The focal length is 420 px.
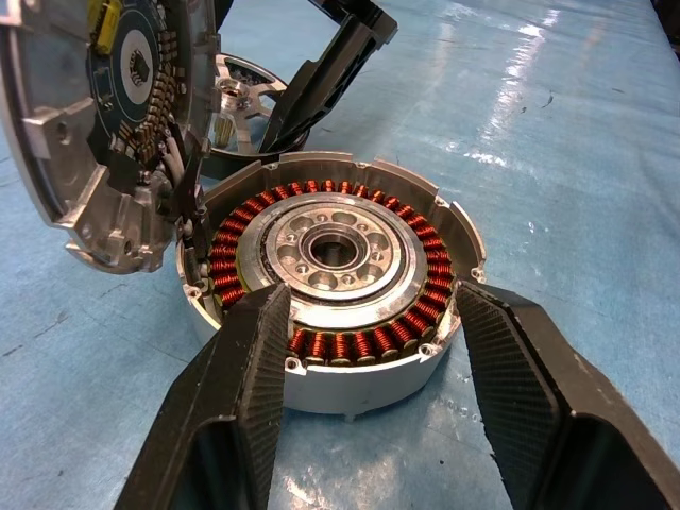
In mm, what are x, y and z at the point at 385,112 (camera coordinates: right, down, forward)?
(29, -97, 274)

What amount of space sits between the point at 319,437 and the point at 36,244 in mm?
135

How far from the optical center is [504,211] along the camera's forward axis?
0.205 m

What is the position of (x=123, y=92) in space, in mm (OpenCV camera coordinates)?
(-48, -37, 92)

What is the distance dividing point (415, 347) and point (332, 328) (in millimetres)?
26

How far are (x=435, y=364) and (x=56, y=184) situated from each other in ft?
0.326

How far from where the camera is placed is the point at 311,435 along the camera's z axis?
0.121 metres

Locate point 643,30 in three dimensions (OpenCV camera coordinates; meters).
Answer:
(0.345, -0.262, 0.472)

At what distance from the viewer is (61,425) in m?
0.116

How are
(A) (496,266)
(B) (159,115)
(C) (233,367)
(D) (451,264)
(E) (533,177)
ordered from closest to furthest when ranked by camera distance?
(C) (233,367) < (B) (159,115) < (D) (451,264) < (A) (496,266) < (E) (533,177)

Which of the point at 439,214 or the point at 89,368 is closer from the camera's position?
the point at 89,368

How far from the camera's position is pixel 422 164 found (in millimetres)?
231

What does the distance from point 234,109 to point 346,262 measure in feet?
0.378

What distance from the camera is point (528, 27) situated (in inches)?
17.45

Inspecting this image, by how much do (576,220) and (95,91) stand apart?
0.206m

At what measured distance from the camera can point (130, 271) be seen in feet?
0.324

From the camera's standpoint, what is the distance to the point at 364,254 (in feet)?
0.450

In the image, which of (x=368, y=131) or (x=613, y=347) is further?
(x=368, y=131)

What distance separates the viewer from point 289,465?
0.114m

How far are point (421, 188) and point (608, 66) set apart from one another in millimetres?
335

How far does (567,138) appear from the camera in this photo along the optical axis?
26.8 cm

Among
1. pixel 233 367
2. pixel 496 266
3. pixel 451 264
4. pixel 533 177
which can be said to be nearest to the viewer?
pixel 233 367
